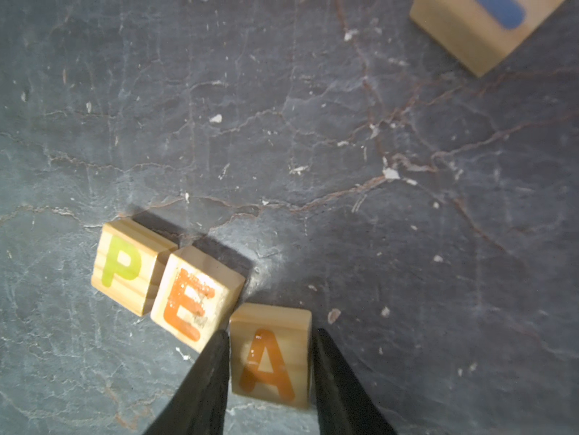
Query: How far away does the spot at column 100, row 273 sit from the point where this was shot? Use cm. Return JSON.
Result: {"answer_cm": 10.4}
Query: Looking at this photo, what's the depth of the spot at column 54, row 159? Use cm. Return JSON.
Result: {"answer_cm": 12.2}
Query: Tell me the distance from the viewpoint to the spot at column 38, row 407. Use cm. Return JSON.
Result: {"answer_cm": 14.3}
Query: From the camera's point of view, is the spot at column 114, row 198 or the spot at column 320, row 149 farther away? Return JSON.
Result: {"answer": "spot at column 114, row 198"}
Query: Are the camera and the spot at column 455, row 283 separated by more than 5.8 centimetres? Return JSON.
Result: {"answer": true}
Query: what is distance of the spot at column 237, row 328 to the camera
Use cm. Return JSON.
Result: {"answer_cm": 9.0}
